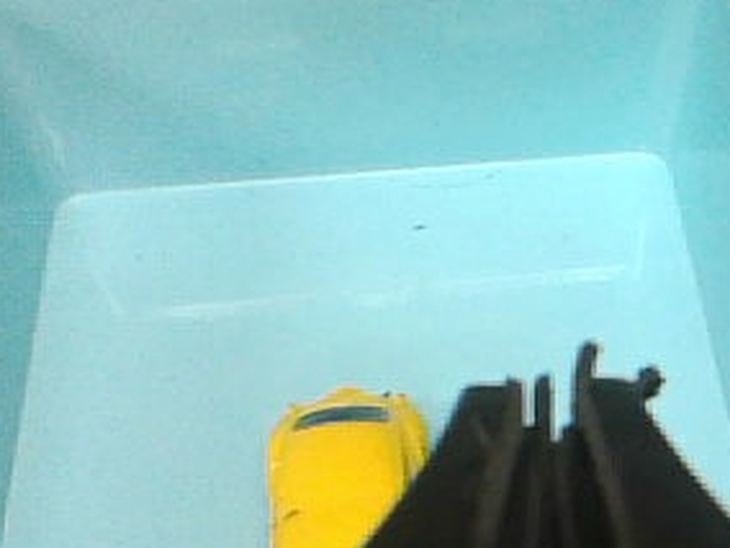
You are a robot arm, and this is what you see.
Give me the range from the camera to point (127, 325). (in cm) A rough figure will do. 43
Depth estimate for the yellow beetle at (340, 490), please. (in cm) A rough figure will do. 35
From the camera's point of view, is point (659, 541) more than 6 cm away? Yes
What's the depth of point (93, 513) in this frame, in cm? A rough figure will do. 39
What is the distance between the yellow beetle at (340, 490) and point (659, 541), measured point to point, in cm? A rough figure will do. 27
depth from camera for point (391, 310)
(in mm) 426
